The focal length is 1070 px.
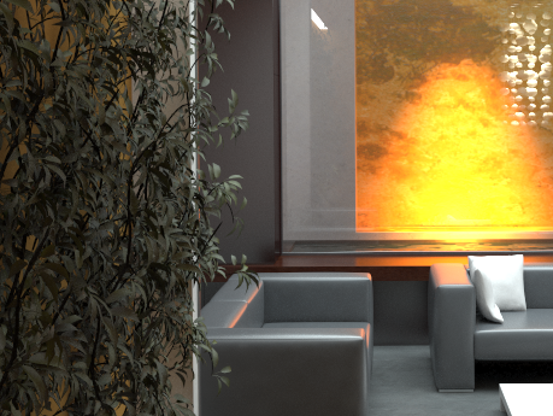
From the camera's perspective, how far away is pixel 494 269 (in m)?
7.00

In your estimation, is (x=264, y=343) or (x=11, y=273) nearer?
(x=11, y=273)

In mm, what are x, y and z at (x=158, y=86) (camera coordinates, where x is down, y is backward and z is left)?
(-474, -4199, 456)

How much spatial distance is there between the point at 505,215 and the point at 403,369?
1690mm

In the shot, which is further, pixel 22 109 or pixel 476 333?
pixel 476 333

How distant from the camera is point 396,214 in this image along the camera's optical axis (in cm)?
823

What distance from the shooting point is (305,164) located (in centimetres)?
827

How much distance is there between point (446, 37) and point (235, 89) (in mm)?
1677

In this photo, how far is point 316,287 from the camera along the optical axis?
6860 millimetres

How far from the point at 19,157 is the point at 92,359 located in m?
0.53

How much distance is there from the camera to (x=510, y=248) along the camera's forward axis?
8.16 metres

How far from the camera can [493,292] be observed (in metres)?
6.97

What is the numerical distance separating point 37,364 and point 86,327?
1.00 metres

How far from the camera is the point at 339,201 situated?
27.1ft

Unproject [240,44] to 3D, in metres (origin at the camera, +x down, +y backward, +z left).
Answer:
(-1.19, -7.75, 0.26)

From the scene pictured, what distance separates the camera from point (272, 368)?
5.14 metres

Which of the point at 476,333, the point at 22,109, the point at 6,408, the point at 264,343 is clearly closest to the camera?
the point at 6,408

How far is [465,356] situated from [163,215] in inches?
146

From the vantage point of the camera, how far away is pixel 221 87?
307 inches

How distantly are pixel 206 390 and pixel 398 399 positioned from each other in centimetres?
167

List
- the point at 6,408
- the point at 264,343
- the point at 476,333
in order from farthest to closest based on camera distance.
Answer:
the point at 476,333
the point at 264,343
the point at 6,408

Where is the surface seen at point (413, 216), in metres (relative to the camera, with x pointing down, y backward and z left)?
(0.07, -8.22, -1.06)

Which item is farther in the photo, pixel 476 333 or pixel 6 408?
pixel 476 333
